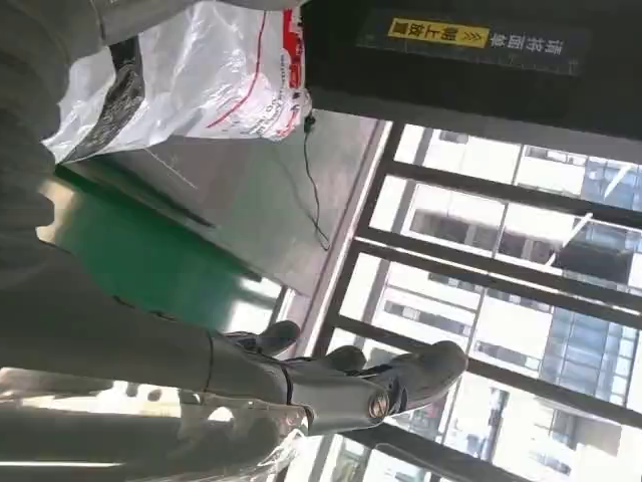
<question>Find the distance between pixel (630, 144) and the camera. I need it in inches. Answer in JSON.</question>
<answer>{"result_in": 12.4}</answer>
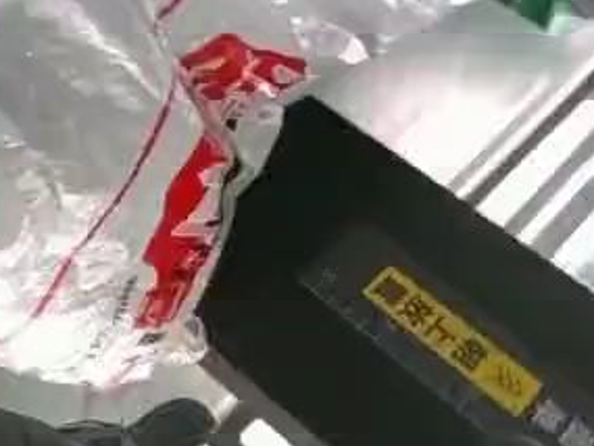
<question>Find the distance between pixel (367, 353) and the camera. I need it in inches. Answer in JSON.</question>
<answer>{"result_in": 16.2}</answer>
